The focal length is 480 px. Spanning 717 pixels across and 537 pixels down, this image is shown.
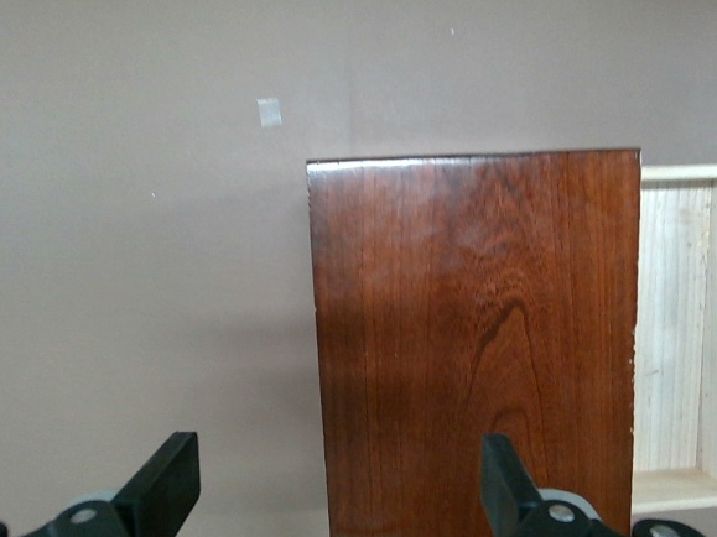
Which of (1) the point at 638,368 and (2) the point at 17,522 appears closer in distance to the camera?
(1) the point at 638,368

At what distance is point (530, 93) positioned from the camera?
555mm

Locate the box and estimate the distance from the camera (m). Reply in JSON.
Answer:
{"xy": [472, 339], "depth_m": 0.377}

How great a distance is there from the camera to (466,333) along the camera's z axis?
1.234ft

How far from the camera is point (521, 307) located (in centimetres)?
37.4

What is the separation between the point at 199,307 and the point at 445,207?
34.9 centimetres

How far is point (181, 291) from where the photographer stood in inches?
22.80

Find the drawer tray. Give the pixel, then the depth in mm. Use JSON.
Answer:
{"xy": [677, 326], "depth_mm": 473}

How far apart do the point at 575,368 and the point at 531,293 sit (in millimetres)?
72

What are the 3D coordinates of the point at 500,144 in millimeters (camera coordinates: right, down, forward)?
(169, -147, 563)

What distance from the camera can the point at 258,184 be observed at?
0.56 m

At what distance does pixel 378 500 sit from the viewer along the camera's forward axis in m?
0.39

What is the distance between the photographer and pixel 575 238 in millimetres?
367

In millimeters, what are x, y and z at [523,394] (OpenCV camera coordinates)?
(133, 102, 383)

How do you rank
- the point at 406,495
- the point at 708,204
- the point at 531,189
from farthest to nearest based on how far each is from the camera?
1. the point at 708,204
2. the point at 406,495
3. the point at 531,189

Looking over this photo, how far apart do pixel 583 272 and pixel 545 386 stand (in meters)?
0.10

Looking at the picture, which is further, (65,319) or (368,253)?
(65,319)

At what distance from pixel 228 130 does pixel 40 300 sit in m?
0.30

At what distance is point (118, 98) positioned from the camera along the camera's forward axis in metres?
0.55
